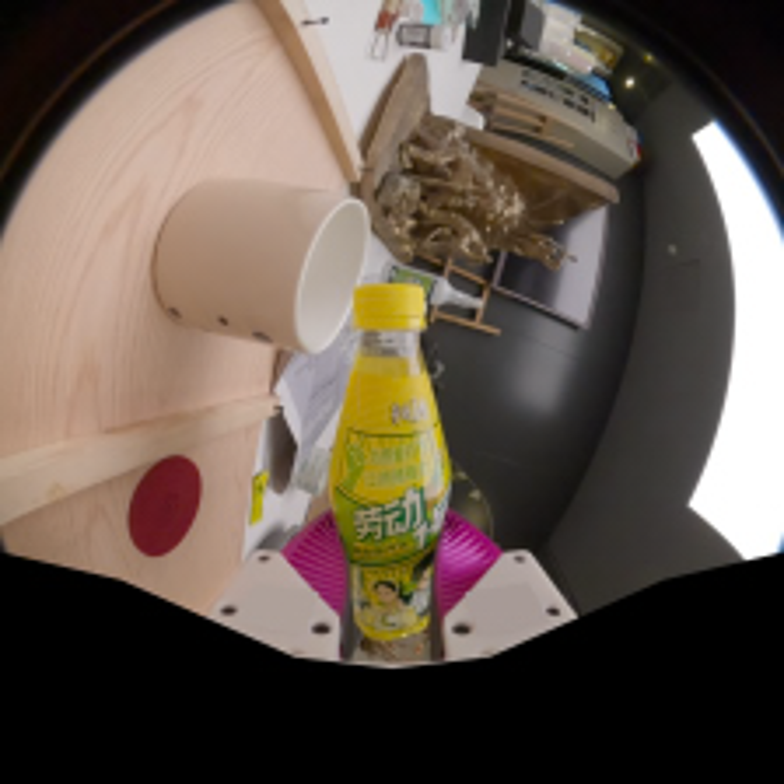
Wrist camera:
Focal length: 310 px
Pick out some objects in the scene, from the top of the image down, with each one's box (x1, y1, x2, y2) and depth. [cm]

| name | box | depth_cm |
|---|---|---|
| brown wood carving | [360, 56, 620, 262] | 41.1 |
| white paper cup | [154, 178, 371, 354] | 10.4 |
| wooden stool | [420, 256, 500, 336] | 221.3 |
| white paper | [280, 318, 357, 494] | 43.4 |
| dark red circle | [130, 458, 203, 556] | 16.9 |

